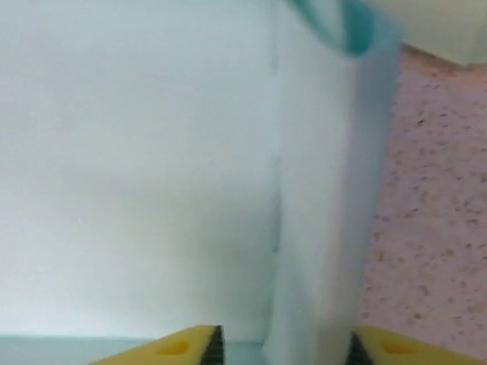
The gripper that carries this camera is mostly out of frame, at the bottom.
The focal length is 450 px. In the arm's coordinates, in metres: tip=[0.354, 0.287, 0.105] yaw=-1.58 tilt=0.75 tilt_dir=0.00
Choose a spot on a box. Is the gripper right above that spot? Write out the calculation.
Box: pixel (146, 142)
Where the gripper would land: (286, 333)
Offset right in the picture ≈ -0.031 m
Offset up in the picture ≈ 0.046 m
Picture right, in the arm's axes = (cos(yaw), sin(yaw)) = (cos(-1.58), sin(-1.58)) = (-0.009, -1.000)
Picture up, in the arm's axes = (-sin(yaw), cos(yaw)) = (1.000, -0.009)
Move = offset right × picture right + offset up × picture up = -0.031 × (-0.009, -1.000) + 0.046 × (1.000, -0.009) = (0.046, 0.031) m
New position = tip + move = (0.354, 0.287) + (0.046, 0.031) = (0.400, 0.318) m
Length of the move = √(0.046² + 0.031²) = 0.055 m
Lined up (within 0.02 m)? 0.055 ≥ 0.02, so no
